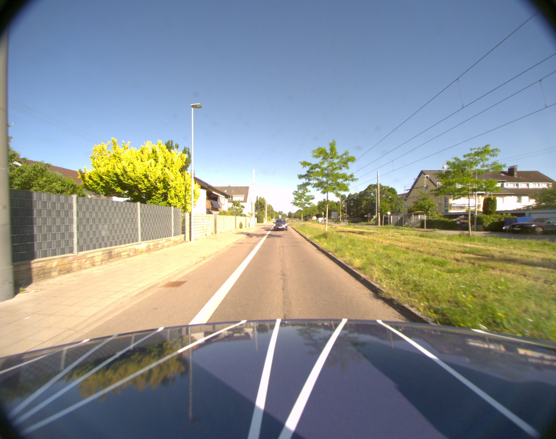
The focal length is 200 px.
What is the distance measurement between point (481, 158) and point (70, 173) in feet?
171

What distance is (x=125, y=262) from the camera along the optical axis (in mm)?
7164

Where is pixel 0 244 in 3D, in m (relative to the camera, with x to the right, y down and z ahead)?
(-4.95, 0.40, 3.47)

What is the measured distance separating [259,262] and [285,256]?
67.6 inches

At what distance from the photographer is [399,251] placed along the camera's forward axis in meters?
9.05

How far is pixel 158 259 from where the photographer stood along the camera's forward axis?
7797 mm

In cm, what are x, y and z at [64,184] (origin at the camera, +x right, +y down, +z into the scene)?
(-1674, -287, 1524)

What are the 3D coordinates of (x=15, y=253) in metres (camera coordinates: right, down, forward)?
(-5.65, 0.68, 4.18)

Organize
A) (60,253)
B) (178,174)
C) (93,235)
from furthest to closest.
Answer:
(178,174) → (93,235) → (60,253)

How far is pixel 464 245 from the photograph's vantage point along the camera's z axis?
1121 cm

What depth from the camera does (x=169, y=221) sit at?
1032 centimetres

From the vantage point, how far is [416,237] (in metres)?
15.8

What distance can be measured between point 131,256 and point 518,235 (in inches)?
1215

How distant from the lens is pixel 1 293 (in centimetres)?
345

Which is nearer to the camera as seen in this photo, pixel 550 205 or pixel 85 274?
pixel 85 274

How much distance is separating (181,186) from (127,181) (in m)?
3.01

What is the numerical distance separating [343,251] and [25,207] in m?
9.50

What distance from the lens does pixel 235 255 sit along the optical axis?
968 centimetres

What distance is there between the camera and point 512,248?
31.6ft

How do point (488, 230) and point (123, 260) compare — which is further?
point (488, 230)

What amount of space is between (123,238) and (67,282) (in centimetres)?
253

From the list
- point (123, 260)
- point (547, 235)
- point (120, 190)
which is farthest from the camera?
point (547, 235)
